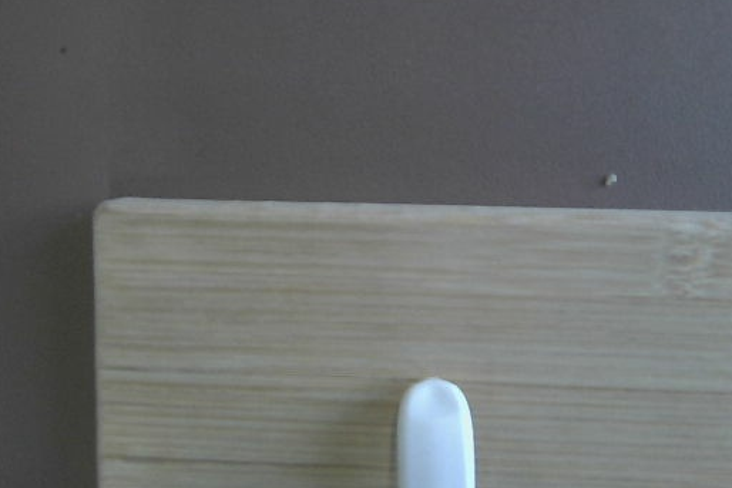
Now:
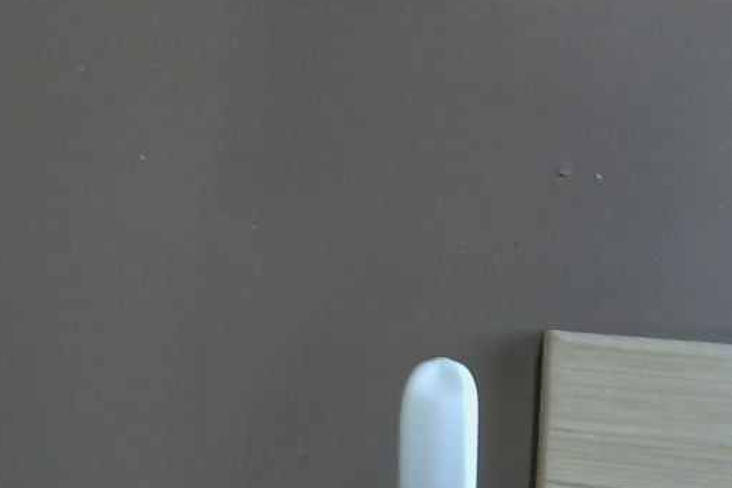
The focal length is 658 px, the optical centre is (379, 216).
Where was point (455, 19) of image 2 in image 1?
out of view
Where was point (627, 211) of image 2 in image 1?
out of view
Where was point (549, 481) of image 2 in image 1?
[107, 456]
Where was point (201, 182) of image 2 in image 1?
out of view
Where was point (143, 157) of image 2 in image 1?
out of view
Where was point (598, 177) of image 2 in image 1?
out of view
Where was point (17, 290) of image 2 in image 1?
out of view
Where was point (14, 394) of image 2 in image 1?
out of view
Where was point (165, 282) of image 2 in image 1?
out of view
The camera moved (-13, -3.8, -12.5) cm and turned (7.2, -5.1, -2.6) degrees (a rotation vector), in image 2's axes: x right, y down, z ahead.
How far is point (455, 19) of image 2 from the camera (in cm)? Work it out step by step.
Match in image 1: out of view, so can't triangulate
Depth ≈ 31.5 cm
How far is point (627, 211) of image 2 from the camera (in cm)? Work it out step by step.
Match in image 1: out of view, so can't triangulate
Depth ≈ 30.3 cm
